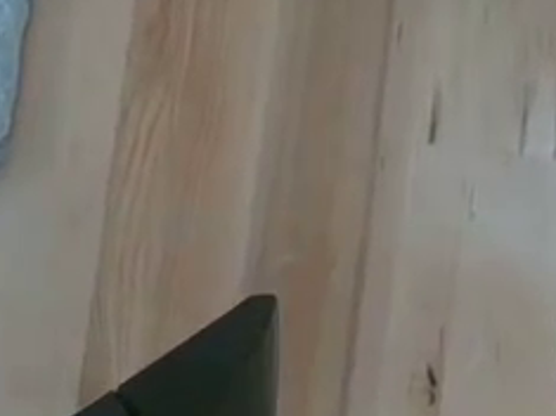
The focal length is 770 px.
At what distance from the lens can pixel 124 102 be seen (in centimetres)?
23.4

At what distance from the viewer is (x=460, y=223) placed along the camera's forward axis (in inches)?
8.71

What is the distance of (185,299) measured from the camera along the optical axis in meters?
0.230

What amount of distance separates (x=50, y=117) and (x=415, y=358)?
5.12 inches

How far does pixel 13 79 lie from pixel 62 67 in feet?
0.049

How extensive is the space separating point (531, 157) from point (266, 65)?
0.083 meters

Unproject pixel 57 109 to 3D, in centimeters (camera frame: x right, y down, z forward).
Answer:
(-6.6, -3.0, 23.6)

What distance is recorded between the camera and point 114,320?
232 millimetres

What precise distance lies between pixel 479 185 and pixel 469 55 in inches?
1.53

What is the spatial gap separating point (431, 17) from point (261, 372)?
159 millimetres

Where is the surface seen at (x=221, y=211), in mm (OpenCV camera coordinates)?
(-16, 1, 229)

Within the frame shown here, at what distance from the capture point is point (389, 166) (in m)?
0.224

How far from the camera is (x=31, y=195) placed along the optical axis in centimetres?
23.6

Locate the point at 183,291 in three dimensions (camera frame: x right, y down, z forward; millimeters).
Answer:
(-27, 25, 230)

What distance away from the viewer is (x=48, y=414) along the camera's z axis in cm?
23.3

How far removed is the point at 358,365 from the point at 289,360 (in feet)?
0.066

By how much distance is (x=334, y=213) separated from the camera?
8.88 inches

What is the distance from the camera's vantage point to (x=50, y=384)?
0.233 metres
